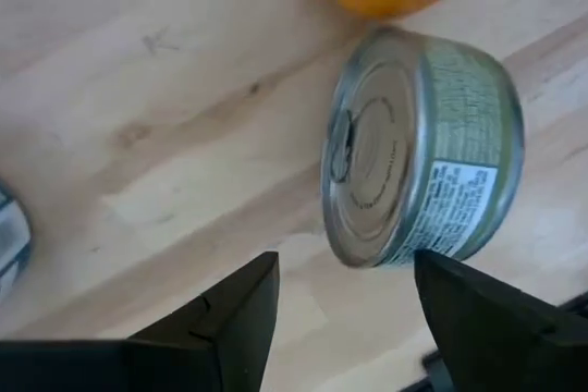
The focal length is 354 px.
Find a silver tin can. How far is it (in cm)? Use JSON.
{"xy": [420, 163], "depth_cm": 10.0}
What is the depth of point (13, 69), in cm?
13.8
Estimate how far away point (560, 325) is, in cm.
6.0
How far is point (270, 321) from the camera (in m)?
0.093
